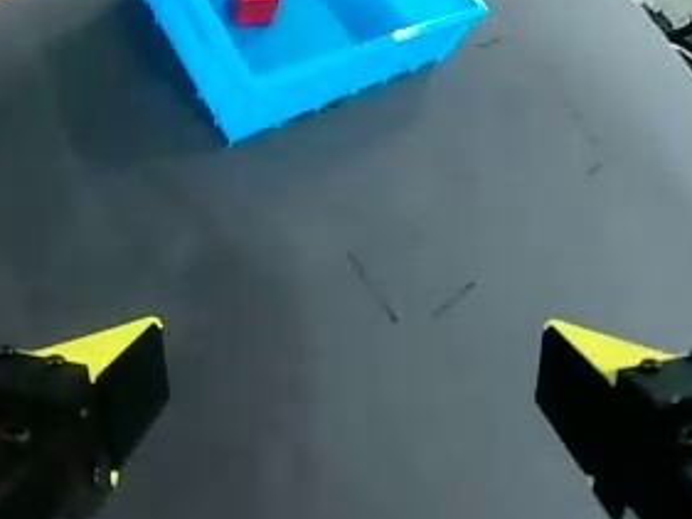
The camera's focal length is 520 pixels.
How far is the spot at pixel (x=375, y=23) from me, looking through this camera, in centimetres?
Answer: Depth: 40.7 cm.
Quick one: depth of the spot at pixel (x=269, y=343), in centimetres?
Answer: Estimated at 29.0 cm.
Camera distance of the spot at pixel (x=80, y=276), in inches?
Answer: Close to 10.2 in.
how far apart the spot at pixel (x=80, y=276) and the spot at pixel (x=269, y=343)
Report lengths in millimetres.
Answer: It comes to 112 mm.
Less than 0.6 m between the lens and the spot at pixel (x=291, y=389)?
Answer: yes
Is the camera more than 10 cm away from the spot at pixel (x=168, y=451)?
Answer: yes
